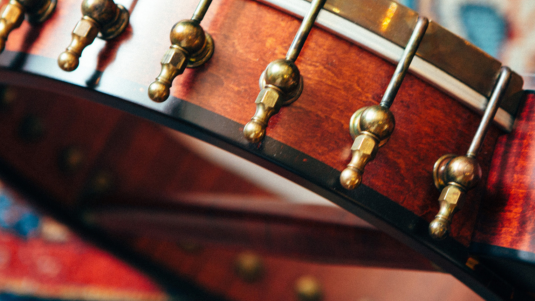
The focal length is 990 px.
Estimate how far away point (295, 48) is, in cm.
39.4
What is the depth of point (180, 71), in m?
0.388
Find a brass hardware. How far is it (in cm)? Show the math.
Pixel: (378, 116)
Edge pixels: (344, 187), (424, 17)
Span in pixels = √((424 - 344)² + (187 - 17)²) = 188 px
Physical span ≈ 7.3 cm
Depth = focal length · physical span / span in pixels = 990 · 7.3 / 188 = 38.4 cm
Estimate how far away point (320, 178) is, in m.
0.394
